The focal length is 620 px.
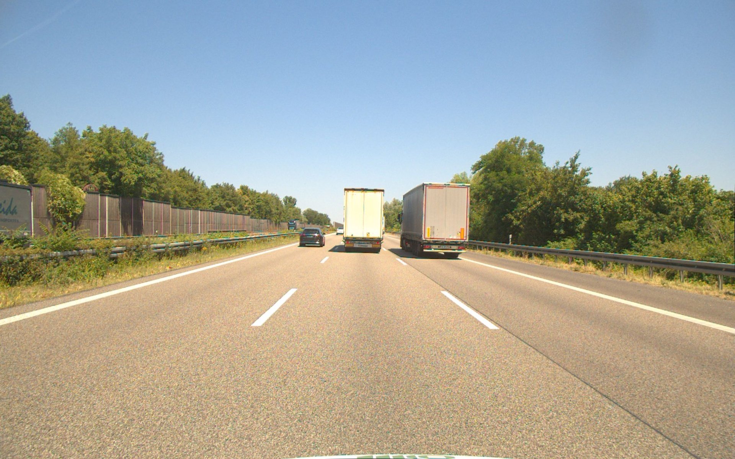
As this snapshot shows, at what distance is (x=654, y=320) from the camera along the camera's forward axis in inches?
420

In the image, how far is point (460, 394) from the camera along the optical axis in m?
5.74

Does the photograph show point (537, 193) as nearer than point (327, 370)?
No

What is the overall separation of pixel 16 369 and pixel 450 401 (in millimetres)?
4717

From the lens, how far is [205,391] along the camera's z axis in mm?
5754

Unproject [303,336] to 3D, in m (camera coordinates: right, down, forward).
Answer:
(-0.99, 1.50, 8.76)

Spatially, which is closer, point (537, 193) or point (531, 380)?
point (531, 380)

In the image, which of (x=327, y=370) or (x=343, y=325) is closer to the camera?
(x=327, y=370)

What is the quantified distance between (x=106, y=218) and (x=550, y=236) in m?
51.7

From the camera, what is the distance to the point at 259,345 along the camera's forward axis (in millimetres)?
8052

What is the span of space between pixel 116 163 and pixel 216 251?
44916 mm

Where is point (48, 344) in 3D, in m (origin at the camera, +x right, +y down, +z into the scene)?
(-4.27, 1.49, 8.13)

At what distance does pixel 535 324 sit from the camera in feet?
33.0

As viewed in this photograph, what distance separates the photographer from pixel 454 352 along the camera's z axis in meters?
7.73

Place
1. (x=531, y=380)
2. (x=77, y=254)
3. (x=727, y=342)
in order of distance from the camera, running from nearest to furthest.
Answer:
(x=531, y=380) → (x=727, y=342) → (x=77, y=254)

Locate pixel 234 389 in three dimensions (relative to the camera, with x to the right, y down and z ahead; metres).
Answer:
(-1.32, 1.48, 5.87)

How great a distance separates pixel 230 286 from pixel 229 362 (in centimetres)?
913

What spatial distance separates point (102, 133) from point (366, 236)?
157 feet

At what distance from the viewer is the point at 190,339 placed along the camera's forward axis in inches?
332

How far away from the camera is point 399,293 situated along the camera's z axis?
14731 millimetres

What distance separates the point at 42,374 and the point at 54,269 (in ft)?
34.1

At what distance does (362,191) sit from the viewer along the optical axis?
38946mm

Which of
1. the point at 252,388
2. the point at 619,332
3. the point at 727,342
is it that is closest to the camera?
the point at 252,388
